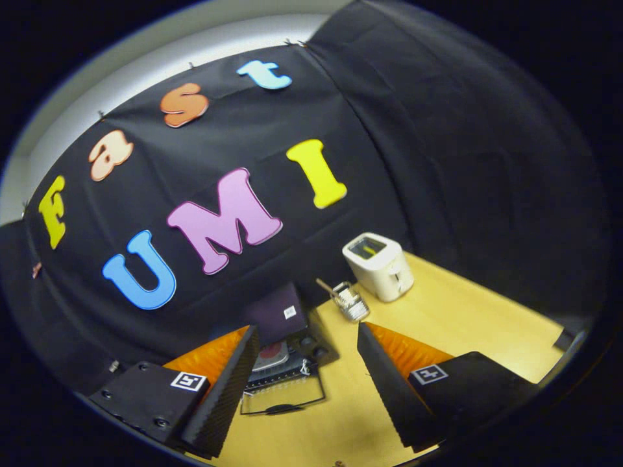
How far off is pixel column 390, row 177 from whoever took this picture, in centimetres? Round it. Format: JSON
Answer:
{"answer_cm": 92}
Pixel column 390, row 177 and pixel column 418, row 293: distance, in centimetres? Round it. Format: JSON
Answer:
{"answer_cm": 63}
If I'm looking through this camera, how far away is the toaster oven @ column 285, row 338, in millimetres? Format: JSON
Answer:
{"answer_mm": 391}
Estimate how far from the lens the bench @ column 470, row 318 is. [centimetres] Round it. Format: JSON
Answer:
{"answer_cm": 37}
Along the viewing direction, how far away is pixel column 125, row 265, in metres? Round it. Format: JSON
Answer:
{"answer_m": 0.59}
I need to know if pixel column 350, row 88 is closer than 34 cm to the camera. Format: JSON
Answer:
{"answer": false}
